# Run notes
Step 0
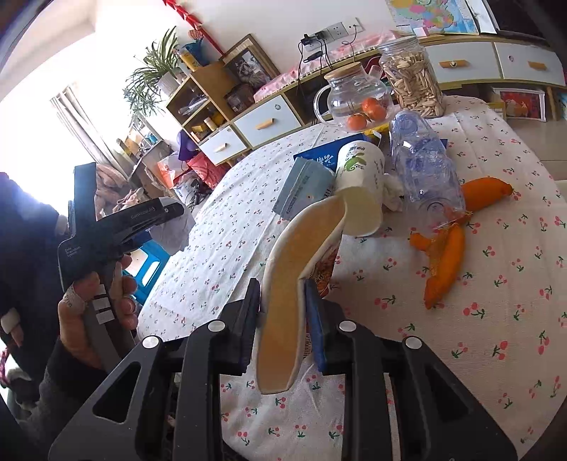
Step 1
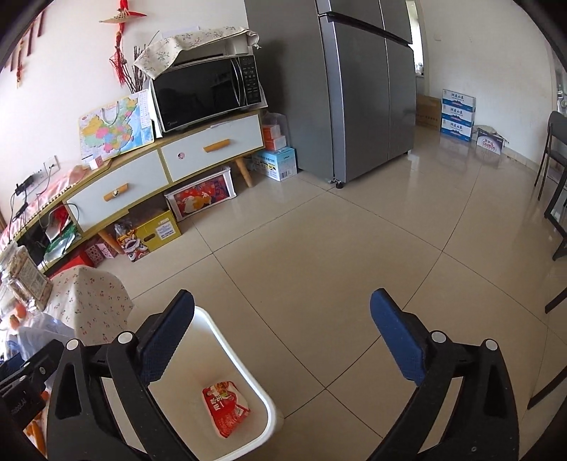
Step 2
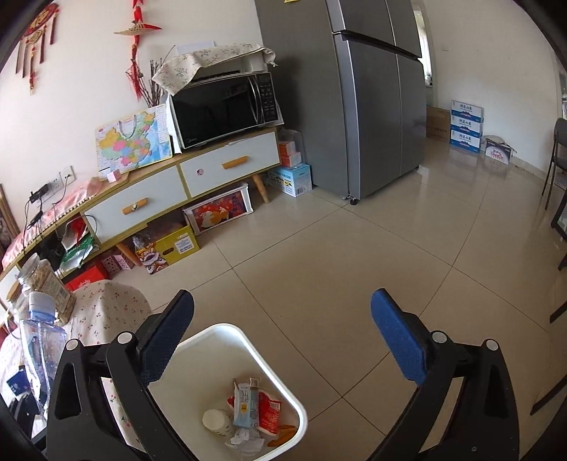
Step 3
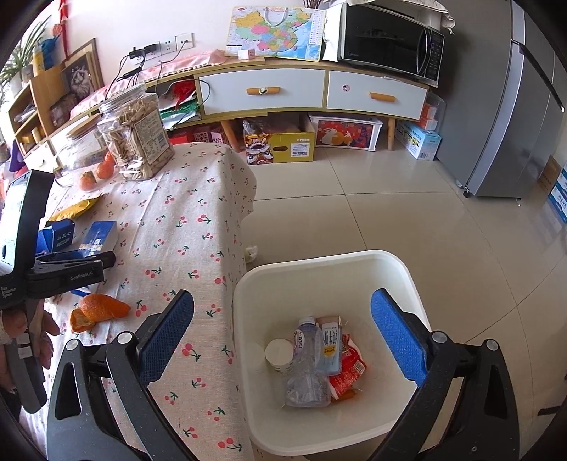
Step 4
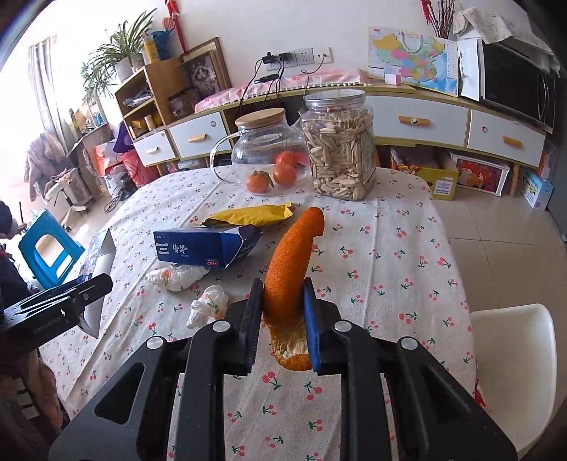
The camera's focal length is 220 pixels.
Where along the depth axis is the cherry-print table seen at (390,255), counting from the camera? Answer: 22.5cm.
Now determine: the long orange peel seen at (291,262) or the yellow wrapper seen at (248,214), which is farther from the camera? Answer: The yellow wrapper.
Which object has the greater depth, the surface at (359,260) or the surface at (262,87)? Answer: The surface at (262,87).
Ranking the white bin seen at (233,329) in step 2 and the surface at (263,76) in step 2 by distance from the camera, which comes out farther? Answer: The surface at (263,76) in step 2.
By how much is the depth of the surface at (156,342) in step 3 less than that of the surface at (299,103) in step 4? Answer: 75.3cm.
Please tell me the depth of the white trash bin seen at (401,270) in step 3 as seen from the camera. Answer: 25.8cm.
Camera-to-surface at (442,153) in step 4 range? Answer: 76.9cm.
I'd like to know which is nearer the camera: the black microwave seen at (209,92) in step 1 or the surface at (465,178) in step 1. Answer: The black microwave seen at (209,92) in step 1.
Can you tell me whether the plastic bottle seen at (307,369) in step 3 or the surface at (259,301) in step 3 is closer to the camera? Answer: The surface at (259,301) in step 3.
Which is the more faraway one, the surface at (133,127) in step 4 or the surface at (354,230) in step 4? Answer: The surface at (133,127) in step 4.
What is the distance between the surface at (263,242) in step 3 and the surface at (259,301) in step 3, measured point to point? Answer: 33.5cm.
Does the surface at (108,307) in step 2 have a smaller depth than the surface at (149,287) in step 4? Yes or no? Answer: No.
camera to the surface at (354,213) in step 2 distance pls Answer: 99.4cm.
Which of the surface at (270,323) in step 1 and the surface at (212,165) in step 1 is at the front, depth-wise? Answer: The surface at (270,323) in step 1.
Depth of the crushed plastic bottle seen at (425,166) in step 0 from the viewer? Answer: 14.8cm.
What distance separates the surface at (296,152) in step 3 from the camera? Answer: 84.0cm.
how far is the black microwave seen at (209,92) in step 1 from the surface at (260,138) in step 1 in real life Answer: 36.1cm.
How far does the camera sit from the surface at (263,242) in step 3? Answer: 62.0cm.
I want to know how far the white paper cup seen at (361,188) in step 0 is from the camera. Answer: 14.7cm.
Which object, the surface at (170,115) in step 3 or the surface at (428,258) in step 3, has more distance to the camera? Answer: The surface at (170,115) in step 3.
